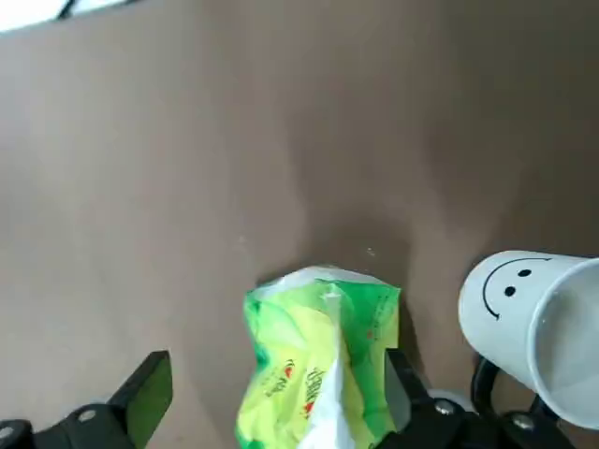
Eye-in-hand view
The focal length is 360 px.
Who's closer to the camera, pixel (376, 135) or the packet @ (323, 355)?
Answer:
the packet @ (323, 355)
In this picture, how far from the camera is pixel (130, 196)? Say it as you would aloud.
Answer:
twenty-six centimetres
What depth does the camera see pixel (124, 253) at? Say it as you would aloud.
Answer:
twenty-six centimetres
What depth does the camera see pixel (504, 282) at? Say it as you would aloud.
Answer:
twenty-three centimetres
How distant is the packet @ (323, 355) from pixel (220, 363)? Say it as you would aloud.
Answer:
eleven centimetres
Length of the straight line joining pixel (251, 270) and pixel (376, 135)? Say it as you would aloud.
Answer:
fourteen centimetres
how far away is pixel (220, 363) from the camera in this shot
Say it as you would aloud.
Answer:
twenty-seven centimetres
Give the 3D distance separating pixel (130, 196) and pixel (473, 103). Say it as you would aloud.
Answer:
twenty-seven centimetres
